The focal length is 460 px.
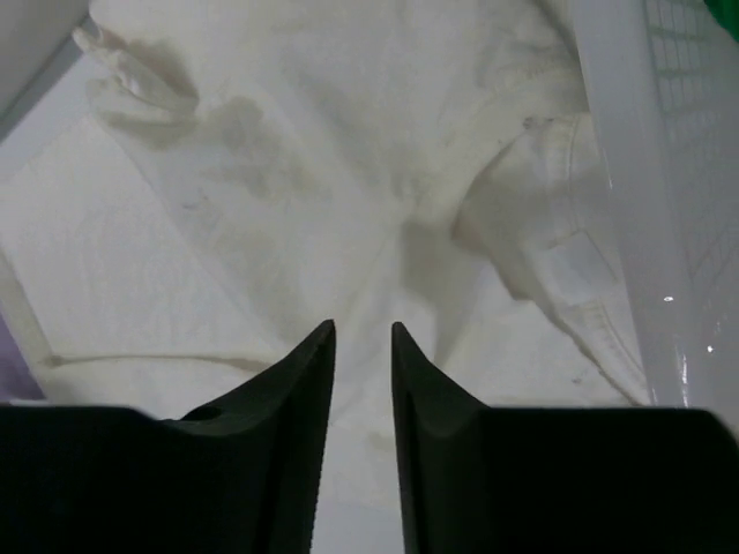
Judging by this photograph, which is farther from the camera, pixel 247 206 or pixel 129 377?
pixel 129 377

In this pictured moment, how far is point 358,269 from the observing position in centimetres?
28.6

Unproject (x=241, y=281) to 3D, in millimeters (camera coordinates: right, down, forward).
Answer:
(-104, 6, 341)

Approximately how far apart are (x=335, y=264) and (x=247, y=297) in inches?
3.54

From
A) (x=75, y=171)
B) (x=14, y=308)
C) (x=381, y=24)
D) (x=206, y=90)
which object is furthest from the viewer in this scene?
(x=14, y=308)

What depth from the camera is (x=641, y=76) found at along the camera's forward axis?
0.117 metres

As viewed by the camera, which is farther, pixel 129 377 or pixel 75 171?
pixel 129 377

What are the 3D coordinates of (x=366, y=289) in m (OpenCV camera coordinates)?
(-0.008, 0.010, 0.287)

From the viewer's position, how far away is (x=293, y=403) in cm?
8.7

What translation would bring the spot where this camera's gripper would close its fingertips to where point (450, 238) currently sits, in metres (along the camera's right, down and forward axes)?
(0.045, -0.039, 0.101)

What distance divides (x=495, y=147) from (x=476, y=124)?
0.050 ft

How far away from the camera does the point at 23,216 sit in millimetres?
480

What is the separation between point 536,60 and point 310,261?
17.8 centimetres

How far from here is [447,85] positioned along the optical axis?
22.7 centimetres

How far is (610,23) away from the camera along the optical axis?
0.383 ft

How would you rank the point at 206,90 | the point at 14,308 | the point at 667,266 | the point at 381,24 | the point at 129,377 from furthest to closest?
the point at 14,308
the point at 129,377
the point at 206,90
the point at 381,24
the point at 667,266

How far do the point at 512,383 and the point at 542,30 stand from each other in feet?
0.593

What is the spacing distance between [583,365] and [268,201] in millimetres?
217

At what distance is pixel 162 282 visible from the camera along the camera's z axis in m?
0.391

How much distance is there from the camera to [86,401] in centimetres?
53.5

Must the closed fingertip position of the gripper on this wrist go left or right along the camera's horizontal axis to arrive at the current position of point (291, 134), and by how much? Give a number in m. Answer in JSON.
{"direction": "left", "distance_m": 0.049}

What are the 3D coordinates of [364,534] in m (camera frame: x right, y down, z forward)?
(-0.012, 0.208, 0.357)

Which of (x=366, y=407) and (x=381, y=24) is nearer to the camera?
(x=381, y=24)

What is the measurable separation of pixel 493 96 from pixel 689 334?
5.50 inches

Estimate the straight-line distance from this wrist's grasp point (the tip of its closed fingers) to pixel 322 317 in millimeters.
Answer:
167

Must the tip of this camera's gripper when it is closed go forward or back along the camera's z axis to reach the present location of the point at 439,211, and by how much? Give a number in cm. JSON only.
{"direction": "forward", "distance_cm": 9.9}

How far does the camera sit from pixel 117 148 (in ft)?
1.210
